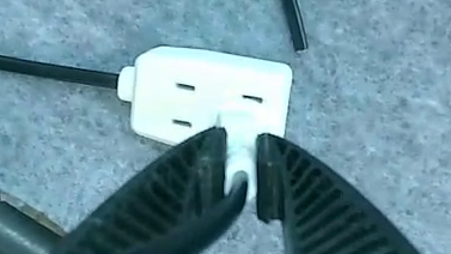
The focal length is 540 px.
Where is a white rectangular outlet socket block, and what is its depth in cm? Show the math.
Pixel: (178, 89)
Endpoints: (117, 89), (287, 108)
Span in pixels = √((287 - 117)² + (108 - 89)²) = 171 px
Real span ≈ 5.6 cm
Depth = focal length · real span / span in pixels = 540 · 5.6 / 171 = 17.7 cm
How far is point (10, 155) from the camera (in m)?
0.20
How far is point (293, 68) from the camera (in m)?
0.18
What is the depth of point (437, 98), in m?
0.17
